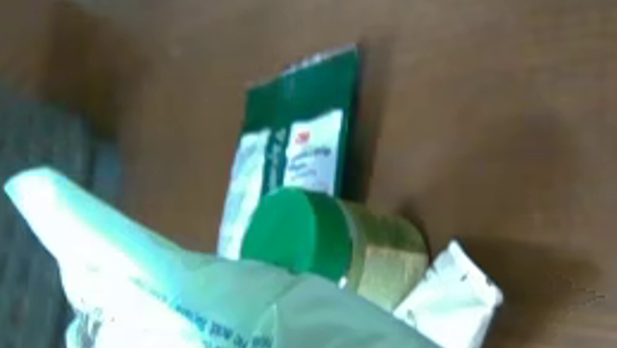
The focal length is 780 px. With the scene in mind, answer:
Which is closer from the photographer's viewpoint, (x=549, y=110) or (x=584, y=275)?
(x=584, y=275)

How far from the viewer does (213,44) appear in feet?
2.30

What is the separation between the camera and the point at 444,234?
42.0cm

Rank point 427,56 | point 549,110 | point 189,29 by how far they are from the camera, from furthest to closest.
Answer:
point 189,29 > point 427,56 > point 549,110

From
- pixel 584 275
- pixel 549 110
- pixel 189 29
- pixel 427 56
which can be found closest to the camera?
pixel 584 275

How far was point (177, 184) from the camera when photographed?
2.254ft

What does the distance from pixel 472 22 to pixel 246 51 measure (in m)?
0.25

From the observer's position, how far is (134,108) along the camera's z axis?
0.81 meters

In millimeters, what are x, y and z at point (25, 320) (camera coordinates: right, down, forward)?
(-257, 134, 716)

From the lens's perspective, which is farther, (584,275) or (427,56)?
(427,56)

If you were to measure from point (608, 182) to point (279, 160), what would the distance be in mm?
251

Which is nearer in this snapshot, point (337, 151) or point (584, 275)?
point (584, 275)

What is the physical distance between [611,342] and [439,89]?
18.5cm

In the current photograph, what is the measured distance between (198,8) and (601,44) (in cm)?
45.2

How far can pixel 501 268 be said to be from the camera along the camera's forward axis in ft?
1.25

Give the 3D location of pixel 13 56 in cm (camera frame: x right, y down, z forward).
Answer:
(-38.6, -15.4, 105.9)

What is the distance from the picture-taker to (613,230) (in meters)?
0.34

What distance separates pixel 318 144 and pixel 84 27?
22.91 inches

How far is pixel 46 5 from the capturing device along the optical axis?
109.1 cm

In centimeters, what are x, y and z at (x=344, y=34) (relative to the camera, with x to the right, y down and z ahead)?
(2.6, -9.6, 54.5)

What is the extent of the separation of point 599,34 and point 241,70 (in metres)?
0.34

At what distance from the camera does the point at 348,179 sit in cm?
49.9

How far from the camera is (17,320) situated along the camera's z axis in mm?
713
